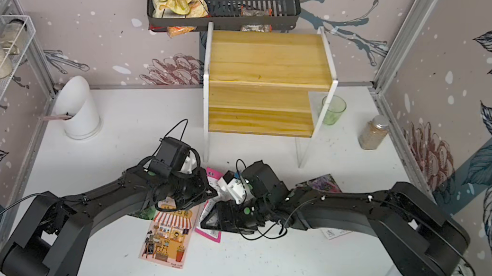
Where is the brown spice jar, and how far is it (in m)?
(374, 133), 0.999 m
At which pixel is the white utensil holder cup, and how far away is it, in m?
(73, 97), 1.060 m
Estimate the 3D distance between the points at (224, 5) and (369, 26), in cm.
48.0
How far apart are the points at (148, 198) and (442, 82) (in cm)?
85.9
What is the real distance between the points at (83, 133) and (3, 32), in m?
0.36
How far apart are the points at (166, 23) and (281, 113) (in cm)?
39.6
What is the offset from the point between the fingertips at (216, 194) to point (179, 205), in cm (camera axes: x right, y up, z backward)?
-9.1, -1.4, 5.9
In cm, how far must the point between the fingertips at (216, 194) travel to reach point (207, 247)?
13.5
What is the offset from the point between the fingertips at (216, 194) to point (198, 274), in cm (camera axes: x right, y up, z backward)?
-4.5, -18.4, 4.7
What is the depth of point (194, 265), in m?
0.84
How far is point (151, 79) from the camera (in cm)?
126.3
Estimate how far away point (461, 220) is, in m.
0.90
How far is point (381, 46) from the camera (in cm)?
119.9
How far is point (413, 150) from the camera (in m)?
1.10
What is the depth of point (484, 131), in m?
0.82
